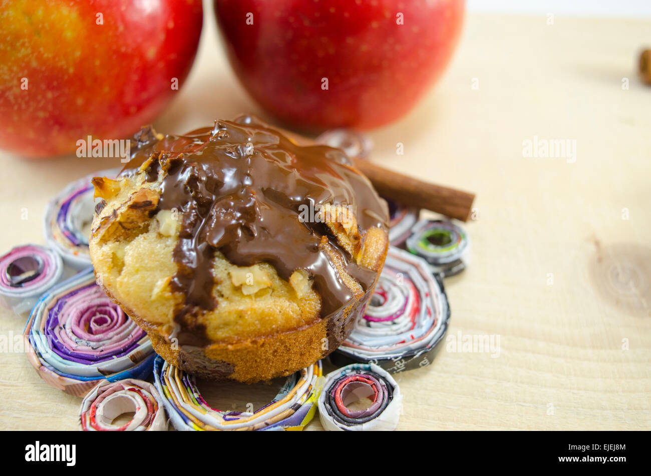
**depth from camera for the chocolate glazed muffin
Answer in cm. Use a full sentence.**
Measured from the camera, the chocolate glazed muffin is 21 centimeters away.

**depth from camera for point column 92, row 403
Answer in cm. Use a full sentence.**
Measured from the camera, point column 92, row 403 is 22 centimeters away.

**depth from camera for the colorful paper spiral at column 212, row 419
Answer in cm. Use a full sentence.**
Measured from the camera, the colorful paper spiral at column 212, row 419 is 22 centimeters away.

